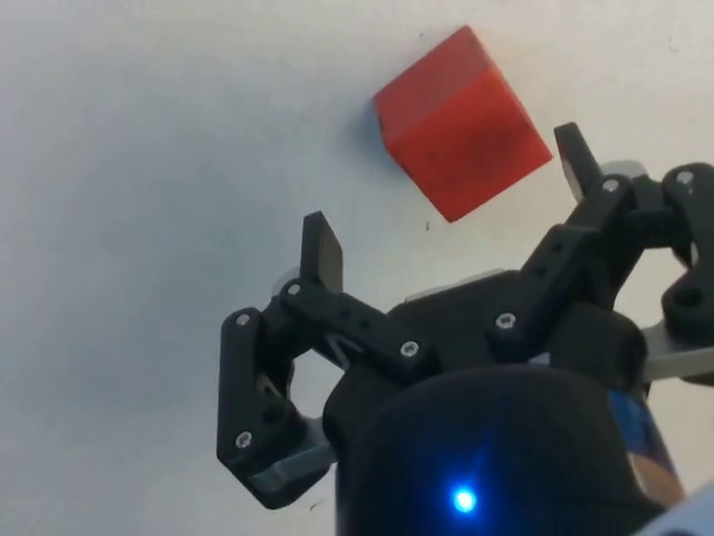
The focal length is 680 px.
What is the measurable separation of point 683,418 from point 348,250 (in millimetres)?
265

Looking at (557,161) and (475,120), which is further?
(557,161)

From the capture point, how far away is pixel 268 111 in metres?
0.305

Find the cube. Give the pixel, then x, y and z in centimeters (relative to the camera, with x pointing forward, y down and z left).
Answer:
(462, 124), at (25.5, -5.8, -3.9)

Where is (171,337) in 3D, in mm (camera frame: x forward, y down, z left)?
(386, 33, 107)

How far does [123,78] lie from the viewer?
0.293 m

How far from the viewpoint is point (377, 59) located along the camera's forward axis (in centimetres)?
29.4

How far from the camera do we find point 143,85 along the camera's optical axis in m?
0.295

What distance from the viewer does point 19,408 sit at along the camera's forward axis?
41.5 centimetres

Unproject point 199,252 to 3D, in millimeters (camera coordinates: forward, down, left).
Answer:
(351, -14, 83)

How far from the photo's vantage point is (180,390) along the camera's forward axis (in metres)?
0.413

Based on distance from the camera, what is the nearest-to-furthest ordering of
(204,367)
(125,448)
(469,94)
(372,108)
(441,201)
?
(469,94) → (441,201) → (372,108) → (204,367) → (125,448)

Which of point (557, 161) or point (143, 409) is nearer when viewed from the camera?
point (557, 161)

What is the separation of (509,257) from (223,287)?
15.4cm

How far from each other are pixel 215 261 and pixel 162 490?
204mm

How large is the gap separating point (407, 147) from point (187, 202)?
126 mm

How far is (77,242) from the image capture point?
1.127ft

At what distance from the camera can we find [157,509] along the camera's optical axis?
48.7cm
